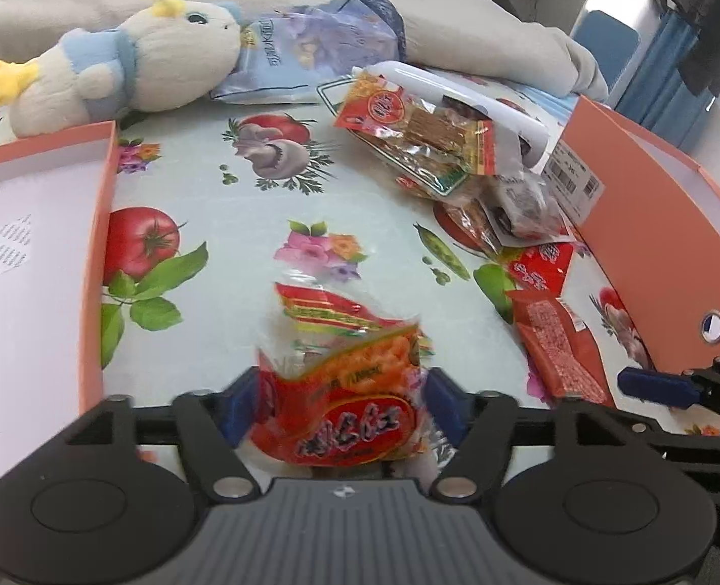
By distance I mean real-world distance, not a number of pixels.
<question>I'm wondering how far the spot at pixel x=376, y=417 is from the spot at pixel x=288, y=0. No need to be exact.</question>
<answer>Just about 22 in.</answer>
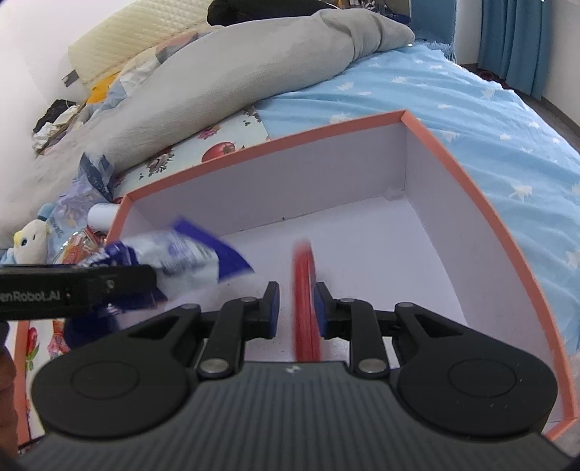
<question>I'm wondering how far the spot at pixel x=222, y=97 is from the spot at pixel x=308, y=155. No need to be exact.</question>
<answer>Just about 14 in.</answer>
